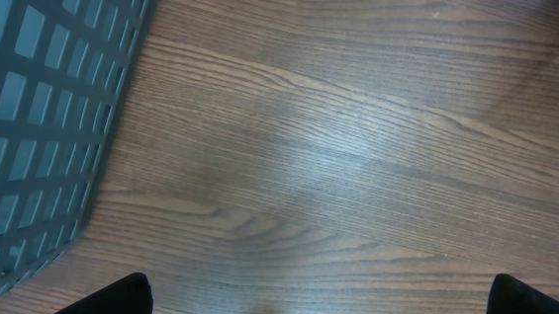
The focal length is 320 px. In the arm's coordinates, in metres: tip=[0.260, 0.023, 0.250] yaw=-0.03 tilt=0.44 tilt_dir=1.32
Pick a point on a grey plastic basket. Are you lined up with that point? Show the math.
Grey plastic basket: pixel (70, 40)
Where the gripper would land: (288, 203)
Error right in the image ≈ -0.144 m
Error up in the image ≈ 0.116 m
Image right, in the arm's axes = (cos(yaw), sin(yaw)) = (cos(-0.03), sin(-0.03)) = (1.000, -0.030)
Image up, in the arm's axes = (-sin(yaw), cos(yaw)) = (0.030, 1.000)
Move = error right × image right + error up × image up = -0.144 × (1.000, -0.030) + 0.116 × (0.030, 1.000) = (-0.141, 0.120) m
Target = tip + move = (0.260, 0.023) + (-0.141, 0.120) = (0.119, 0.143) m
Distance to move = √((-0.141)² + 0.120²) = 0.185 m
Lined up (within 0.02 m)? 0.185 ≥ 0.02, so no
